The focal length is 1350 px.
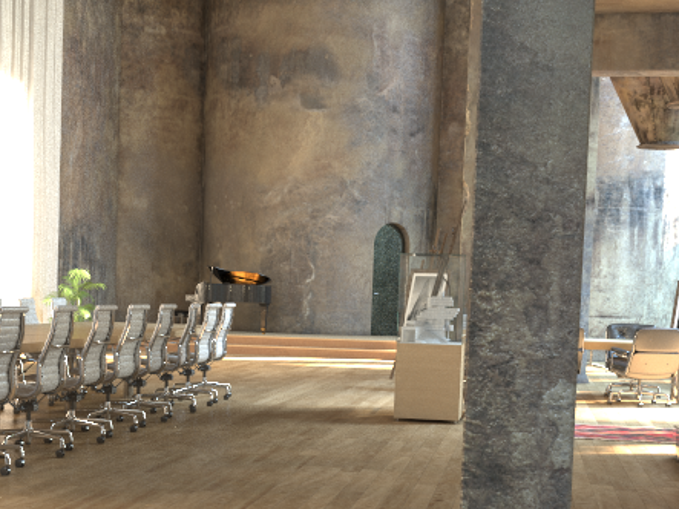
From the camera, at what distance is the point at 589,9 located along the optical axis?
18.3 feet

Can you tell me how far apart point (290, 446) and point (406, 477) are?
167cm

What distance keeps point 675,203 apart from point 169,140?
10.3m

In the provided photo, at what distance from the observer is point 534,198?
5.58m

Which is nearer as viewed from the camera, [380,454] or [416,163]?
[380,454]

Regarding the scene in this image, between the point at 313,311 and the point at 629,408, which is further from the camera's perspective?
the point at 313,311

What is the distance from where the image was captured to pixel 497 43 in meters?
5.62

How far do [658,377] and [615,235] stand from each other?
11.3 metres

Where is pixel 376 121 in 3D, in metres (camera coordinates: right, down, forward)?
(0.71, -2.60, 27.37)

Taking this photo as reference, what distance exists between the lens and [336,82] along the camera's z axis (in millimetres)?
27183

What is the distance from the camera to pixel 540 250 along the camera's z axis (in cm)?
557

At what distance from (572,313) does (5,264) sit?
1703 cm

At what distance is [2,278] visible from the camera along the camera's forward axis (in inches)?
836

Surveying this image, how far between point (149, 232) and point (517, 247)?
23074mm

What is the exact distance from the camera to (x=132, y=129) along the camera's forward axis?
28.0 m

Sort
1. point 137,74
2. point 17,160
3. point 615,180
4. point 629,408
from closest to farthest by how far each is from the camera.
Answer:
point 629,408
point 17,160
point 615,180
point 137,74

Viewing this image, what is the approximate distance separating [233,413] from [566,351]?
7435 millimetres

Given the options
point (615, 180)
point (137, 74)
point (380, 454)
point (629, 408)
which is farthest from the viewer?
point (137, 74)

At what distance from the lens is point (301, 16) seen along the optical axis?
27264 mm

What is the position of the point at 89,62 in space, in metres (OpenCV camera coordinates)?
(-4.79, -3.66, 26.00)

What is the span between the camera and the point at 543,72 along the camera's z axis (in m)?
5.59

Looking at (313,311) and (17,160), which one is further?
(313,311)

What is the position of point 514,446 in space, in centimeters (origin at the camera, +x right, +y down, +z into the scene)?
(72, 79, 555)
